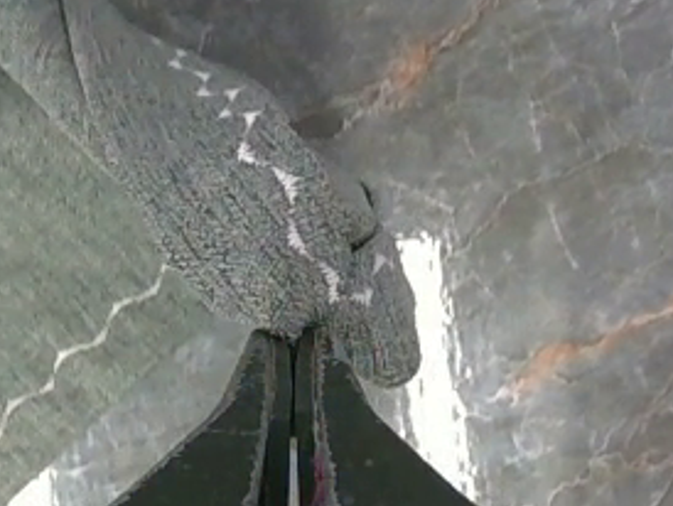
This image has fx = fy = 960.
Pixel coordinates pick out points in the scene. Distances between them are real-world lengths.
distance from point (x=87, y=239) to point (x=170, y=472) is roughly 209 millimetres
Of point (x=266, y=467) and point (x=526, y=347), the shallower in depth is point (x=266, y=467).
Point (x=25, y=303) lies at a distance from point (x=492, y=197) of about 147 millimetres.
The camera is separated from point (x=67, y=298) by 295 millimetres.
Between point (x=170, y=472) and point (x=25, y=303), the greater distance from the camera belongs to point (x=25, y=303).
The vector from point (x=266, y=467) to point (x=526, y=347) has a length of 216 millimetres.
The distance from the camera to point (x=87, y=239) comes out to 290 millimetres.
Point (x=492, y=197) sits 294 millimetres from the camera.
